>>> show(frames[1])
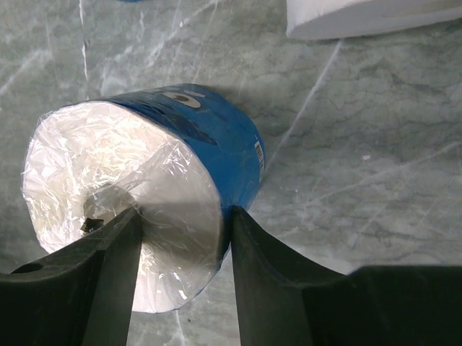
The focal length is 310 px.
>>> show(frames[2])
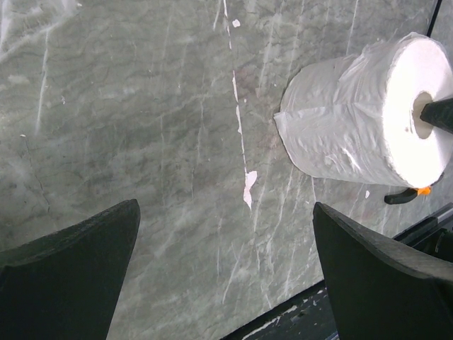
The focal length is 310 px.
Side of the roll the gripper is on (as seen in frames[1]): right
